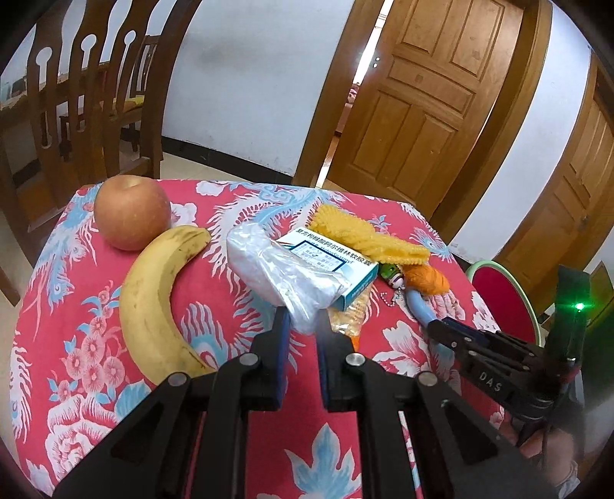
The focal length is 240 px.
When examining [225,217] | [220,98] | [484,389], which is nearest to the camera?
[484,389]

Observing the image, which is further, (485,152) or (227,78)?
(227,78)

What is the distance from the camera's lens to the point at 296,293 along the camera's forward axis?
0.120 meters

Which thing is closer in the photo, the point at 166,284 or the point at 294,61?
the point at 166,284

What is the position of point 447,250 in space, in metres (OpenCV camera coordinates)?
(0.243, -0.005, 0.349)

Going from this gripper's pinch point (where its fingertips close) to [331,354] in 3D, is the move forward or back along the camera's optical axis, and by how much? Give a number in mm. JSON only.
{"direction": "back", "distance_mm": 48}

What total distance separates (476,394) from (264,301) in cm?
23.7

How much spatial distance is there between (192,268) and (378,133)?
148.3 centimetres

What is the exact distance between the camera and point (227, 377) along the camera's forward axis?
0.067m

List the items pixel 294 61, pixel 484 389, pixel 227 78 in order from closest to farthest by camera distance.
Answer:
pixel 484 389, pixel 294 61, pixel 227 78

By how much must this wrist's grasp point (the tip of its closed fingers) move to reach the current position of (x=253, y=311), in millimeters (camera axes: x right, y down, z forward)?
(-39, 10, 47)

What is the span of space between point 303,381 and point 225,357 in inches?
2.25

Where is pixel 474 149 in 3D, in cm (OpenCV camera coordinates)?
(96.5, -59.1, 98.1)

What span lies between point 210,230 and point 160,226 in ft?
0.188

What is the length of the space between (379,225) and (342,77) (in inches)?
38.03

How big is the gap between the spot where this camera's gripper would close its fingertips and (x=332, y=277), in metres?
0.027

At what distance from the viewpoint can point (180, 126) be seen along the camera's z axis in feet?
4.079

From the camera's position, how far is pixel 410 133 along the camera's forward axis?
1.195 m

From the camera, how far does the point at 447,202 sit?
120.4cm

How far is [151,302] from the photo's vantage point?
0.124 m

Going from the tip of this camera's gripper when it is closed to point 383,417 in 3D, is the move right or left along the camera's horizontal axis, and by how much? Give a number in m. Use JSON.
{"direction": "right", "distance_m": 0.022}

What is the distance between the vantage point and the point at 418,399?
5.8cm

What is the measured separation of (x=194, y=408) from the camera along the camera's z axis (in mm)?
60

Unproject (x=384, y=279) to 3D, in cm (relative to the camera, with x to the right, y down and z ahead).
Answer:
(8.9, 2.8, 24.9)

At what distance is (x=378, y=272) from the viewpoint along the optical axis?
24.8 cm

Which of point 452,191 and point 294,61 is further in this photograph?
point 452,191

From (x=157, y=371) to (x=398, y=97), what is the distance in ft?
5.163
